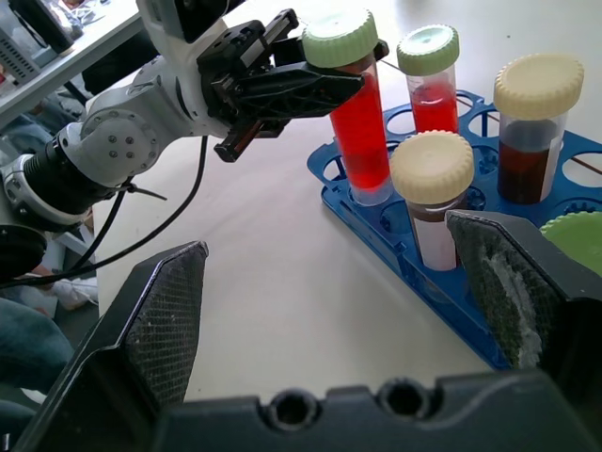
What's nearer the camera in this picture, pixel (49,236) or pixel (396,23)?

pixel (49,236)

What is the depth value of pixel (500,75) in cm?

17.4cm

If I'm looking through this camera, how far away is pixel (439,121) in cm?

23.4cm

